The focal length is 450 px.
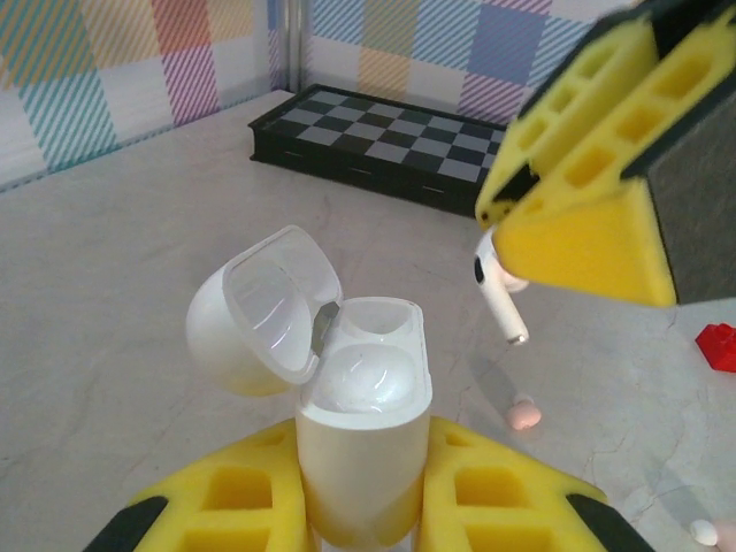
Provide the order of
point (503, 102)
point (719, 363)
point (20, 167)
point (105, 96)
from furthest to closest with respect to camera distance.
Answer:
point (503, 102) > point (105, 96) > point (20, 167) > point (719, 363)

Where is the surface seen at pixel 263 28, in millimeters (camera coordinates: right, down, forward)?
(-152, -388, 697)

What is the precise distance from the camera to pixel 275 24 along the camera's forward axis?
71.5 cm

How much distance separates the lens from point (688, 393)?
320 mm

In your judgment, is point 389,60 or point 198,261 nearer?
point 198,261

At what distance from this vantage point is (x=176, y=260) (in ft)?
1.24

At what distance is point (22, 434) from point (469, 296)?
0.32 m

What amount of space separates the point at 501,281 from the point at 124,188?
44.8 cm

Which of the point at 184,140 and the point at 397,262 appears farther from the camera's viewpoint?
the point at 184,140

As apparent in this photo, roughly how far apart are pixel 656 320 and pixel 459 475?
391mm

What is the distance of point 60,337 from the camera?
11.95 inches

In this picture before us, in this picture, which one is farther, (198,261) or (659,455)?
(198,261)

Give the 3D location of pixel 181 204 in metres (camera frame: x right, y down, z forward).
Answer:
(-0.178, -0.072, 0.444)

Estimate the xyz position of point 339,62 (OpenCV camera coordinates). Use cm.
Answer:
(-3.6, -35.4, 74.0)

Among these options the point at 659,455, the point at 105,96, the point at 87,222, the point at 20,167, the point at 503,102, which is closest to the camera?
the point at 659,455

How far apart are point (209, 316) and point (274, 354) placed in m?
0.01

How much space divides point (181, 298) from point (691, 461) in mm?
363

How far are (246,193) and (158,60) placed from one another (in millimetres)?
239

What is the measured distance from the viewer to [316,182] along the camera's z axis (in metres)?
0.51

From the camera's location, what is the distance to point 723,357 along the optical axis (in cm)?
33.6

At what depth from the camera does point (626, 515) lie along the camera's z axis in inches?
9.75

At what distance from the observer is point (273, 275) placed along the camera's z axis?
80 millimetres

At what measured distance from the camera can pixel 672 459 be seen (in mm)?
278
